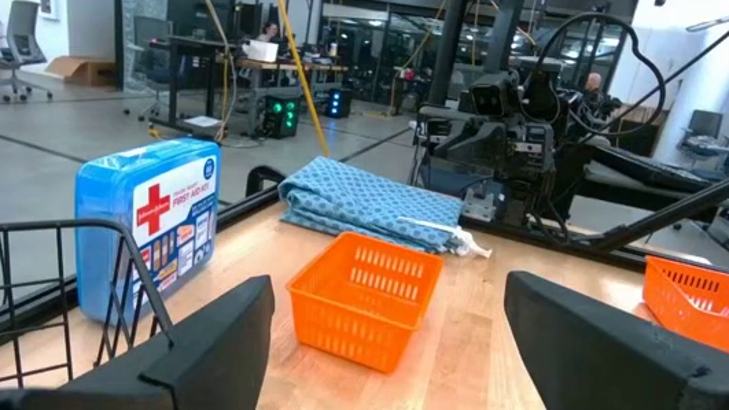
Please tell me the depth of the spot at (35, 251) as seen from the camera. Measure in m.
1.99
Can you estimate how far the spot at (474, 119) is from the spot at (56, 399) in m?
0.62
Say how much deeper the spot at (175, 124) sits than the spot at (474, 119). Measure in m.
3.71
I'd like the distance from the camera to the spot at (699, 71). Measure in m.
4.61
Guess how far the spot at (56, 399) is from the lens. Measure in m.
0.04
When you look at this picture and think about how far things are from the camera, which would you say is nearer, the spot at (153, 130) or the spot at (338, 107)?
spot at (153, 130)
